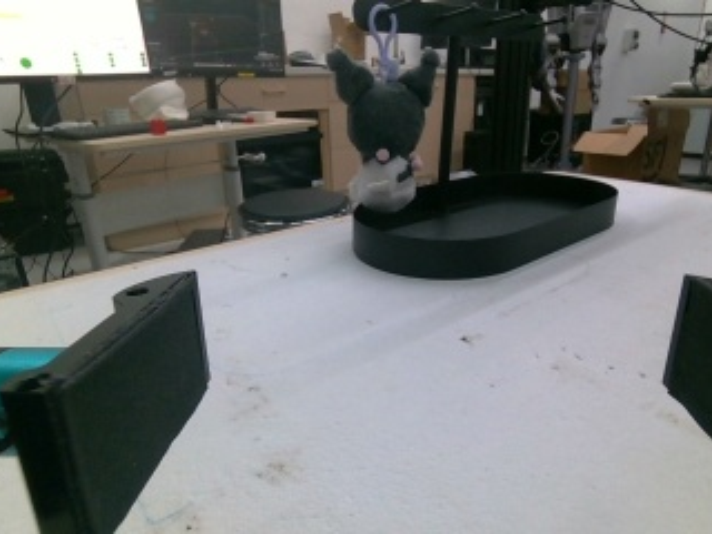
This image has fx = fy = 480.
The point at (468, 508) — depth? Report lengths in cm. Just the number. 15.7
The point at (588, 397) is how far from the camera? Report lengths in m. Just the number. 0.206
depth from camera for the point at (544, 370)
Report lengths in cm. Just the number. 22.7
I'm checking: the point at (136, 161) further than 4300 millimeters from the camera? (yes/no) no
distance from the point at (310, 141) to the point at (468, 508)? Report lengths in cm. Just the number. 283.6
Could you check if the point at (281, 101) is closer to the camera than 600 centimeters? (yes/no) yes
